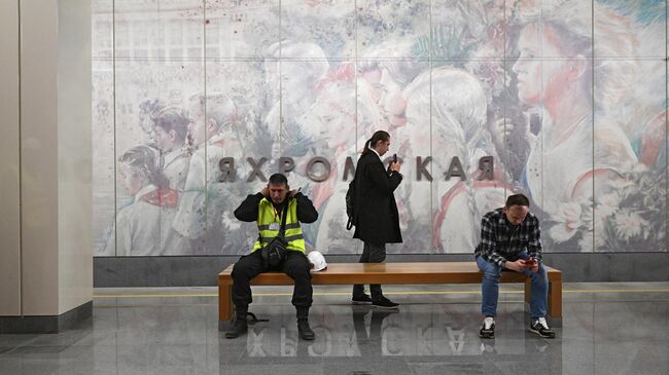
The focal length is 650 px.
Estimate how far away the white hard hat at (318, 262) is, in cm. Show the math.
Endpoints: (314, 250), (320, 271)
Real span ~ 22.9 cm
Span in pixels = sqrt((320 - 314)**2 + (271 - 250)**2) = 22 px
Distance = focal length * real span / span in pixels = 650 * 22.9 / 22 = 676.6 cm
